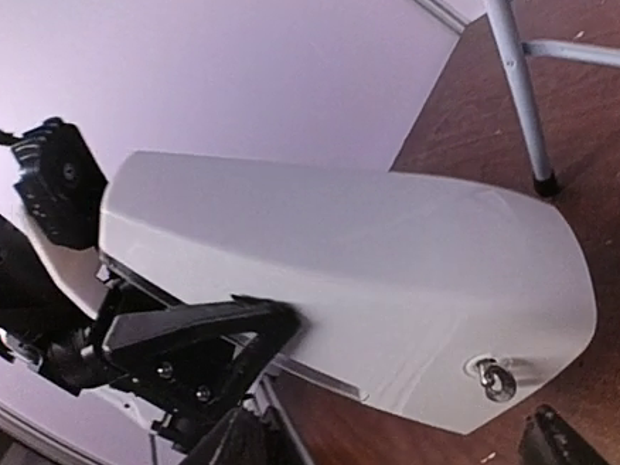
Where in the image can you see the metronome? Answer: (347, 264)
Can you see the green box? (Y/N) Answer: N
